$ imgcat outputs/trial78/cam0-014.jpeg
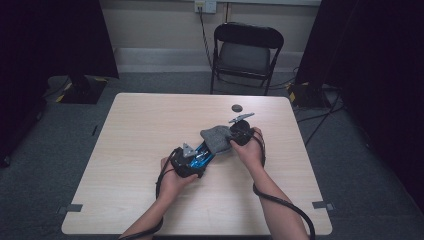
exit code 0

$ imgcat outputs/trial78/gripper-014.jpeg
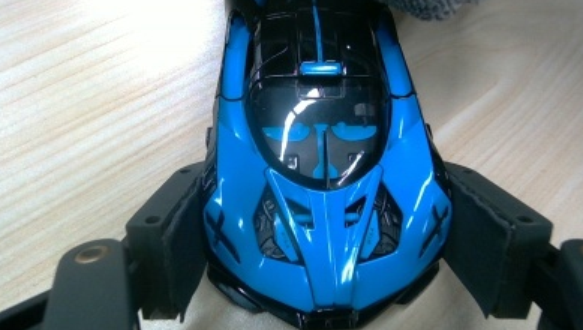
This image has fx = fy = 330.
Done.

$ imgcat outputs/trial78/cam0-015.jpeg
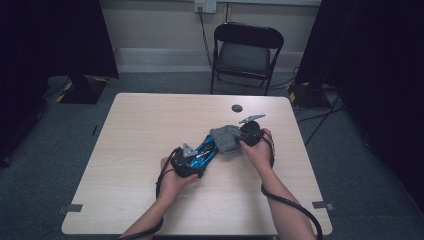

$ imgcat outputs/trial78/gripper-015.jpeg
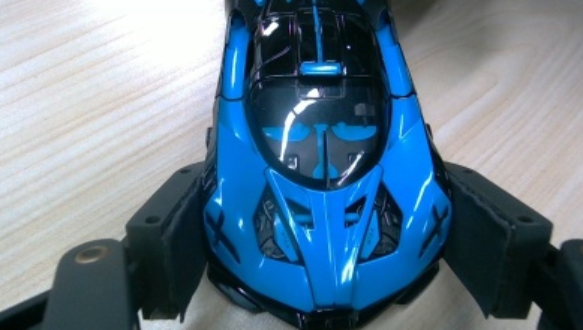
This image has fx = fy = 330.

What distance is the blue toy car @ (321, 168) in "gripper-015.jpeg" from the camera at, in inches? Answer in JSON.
{"value_in": 3.0}
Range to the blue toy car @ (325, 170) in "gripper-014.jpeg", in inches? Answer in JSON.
{"value_in": 3.0}
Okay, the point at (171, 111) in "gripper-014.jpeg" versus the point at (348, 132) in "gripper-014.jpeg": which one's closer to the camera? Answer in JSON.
{"value": "point at (348, 132) in \"gripper-014.jpeg\""}
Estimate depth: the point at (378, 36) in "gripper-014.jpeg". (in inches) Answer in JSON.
{"value_in": 3.8}
